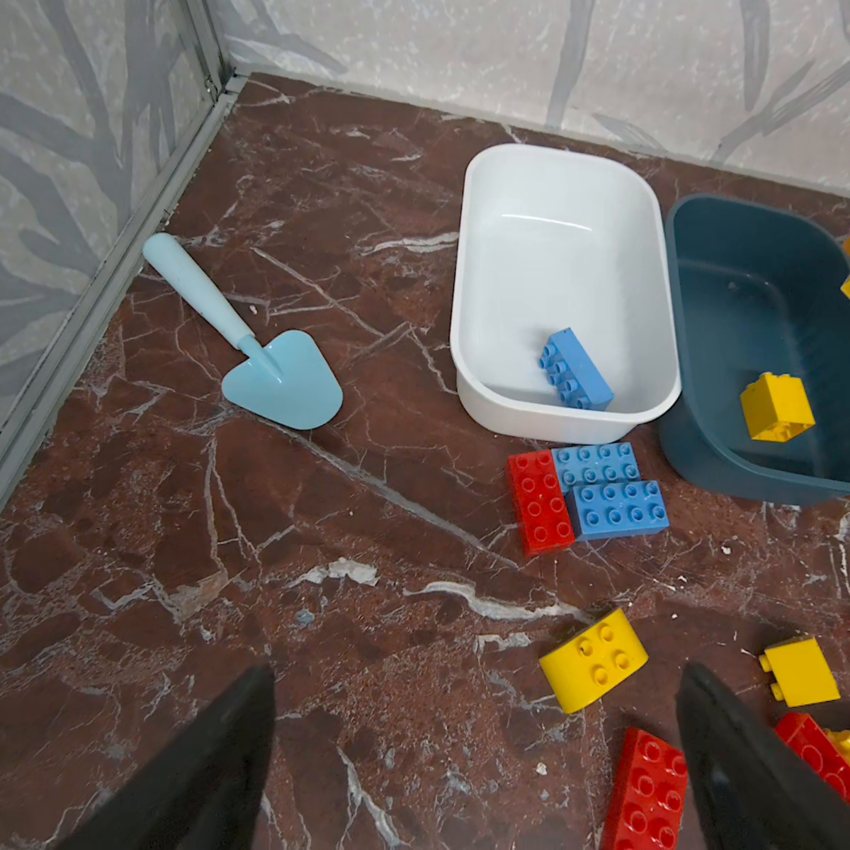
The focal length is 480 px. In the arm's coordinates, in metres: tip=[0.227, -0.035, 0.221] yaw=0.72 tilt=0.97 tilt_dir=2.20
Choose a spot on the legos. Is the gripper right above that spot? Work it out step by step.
Legos: pixel (616, 508)
Spot straight below the gripper: (425, 700)
Gap right in the picture ~ 0.126 m
Gap up in the picture ~ 0.107 m
Picture right, in the arm's axes = (cos(yaw), sin(yaw)) = (cos(0.72), sin(0.72)) = (0.752, 0.659)
Picture up, in the arm's axes = (-sin(yaw), cos(yaw)) = (-0.659, 0.752)
Move = gap right * picture right + gap up * picture up = 0.126 * (0.752, 0.659) + 0.107 * (-0.659, 0.752) = (0.024, 0.163) m
Goal = tip + move = (0.227, -0.035) + (0.024, 0.163) = (0.251, 0.128) m
Distance to move = sqrt(0.024**2 + 0.163**2) = 0.165 m
Lined up (within 0.02 m)? 0.165 >= 0.02, so no
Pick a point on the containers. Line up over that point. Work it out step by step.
Containers: pixel (556, 185)
Spot straight below the gripper: (425, 700)
Gap right in the picture ~ 0.102 m
Gap up in the picture ~ 0.385 m
Picture right, in the arm's axes = (cos(yaw), sin(yaw)) = (cos(0.72), sin(0.72)) = (0.752, 0.659)
Picture up, in the arm's axes = (-sin(yaw), cos(yaw)) = (-0.659, 0.752)
Move = gap right * picture right + gap up * picture up = 0.102 * (0.752, 0.659) + 0.385 * (-0.659, 0.752) = (-0.177, 0.357) m
Goal = tip + move = (0.227, -0.035) + (-0.177, 0.357) = (0.050, 0.322) m
Distance to move = sqrt((-0.177)**2 + 0.357**2) = 0.398 m
Lined up before the move (within 0.02 m)? 0.398 >= 0.02, so no
